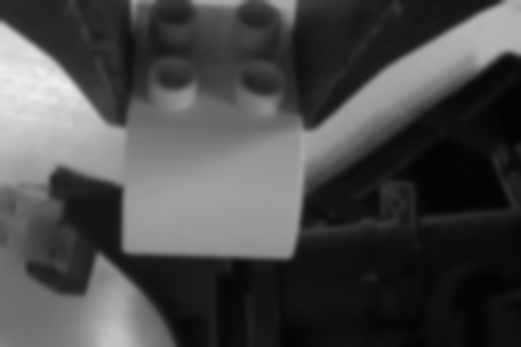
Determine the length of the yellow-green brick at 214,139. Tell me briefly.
Maybe 4.9 cm.
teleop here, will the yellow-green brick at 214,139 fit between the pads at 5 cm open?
Yes.
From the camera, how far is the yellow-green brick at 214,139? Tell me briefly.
12.9 cm, roughly.
